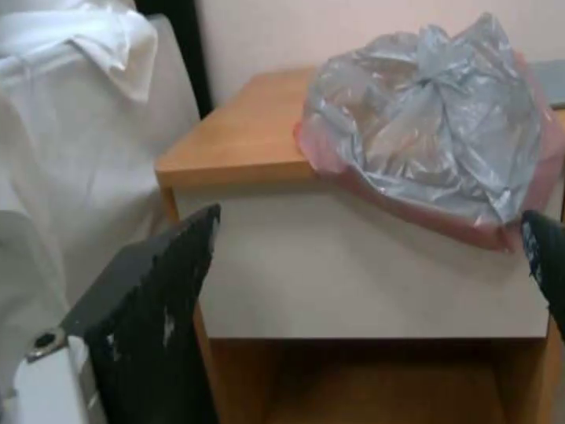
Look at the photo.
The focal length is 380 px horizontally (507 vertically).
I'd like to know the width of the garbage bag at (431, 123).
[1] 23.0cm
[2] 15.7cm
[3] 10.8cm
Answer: 1
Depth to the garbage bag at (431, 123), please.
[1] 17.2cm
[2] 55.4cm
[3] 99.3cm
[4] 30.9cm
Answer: 4
